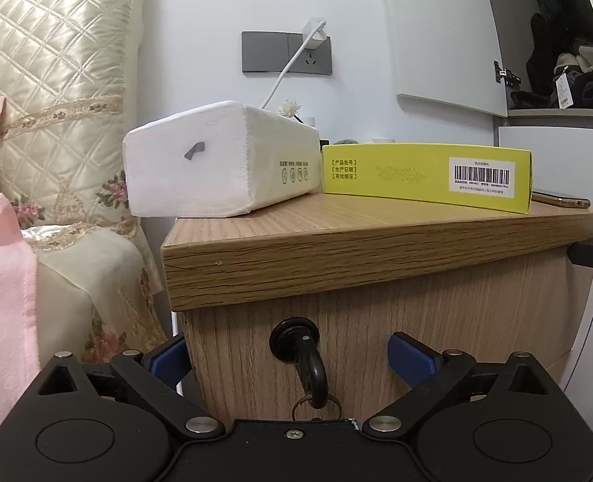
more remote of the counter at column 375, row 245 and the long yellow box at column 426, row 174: the long yellow box
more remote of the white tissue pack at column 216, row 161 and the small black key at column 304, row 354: the white tissue pack
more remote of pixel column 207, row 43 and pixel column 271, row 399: pixel column 207, row 43
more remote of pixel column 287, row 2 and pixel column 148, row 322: pixel column 287, row 2
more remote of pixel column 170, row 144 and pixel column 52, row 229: pixel column 52, row 229
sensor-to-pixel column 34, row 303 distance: 13.1cm
